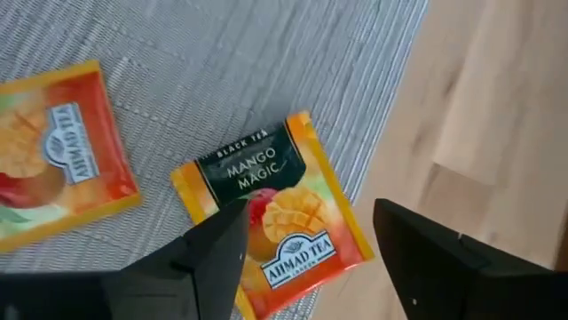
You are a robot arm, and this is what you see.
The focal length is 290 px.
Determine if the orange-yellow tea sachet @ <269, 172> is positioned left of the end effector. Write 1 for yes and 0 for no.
1

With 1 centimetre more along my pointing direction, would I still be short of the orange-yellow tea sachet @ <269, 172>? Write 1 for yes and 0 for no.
1

